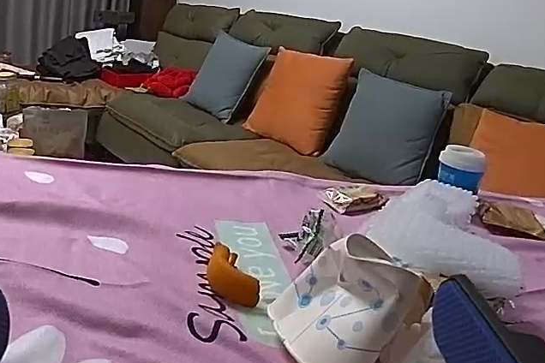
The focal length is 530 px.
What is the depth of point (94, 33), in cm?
322.7
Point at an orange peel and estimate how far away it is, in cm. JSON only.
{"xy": [235, 279], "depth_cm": 33.7}
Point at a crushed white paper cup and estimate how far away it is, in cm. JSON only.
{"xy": [340, 330], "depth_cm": 25.1}
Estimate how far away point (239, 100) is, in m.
2.37
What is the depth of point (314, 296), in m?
0.29
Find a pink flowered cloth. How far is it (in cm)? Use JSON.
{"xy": [62, 266], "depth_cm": 34.4}
